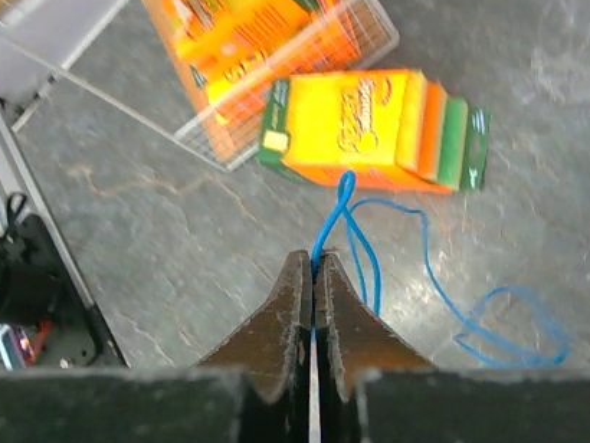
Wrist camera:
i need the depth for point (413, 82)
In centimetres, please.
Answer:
39.1 centimetres
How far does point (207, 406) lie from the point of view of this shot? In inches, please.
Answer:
1.3 inches
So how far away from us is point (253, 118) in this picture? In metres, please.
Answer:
0.496 metres
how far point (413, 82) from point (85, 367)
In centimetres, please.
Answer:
39.9 centimetres
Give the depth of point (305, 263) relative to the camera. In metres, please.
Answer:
0.137 metres
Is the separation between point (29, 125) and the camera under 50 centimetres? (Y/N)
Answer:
N
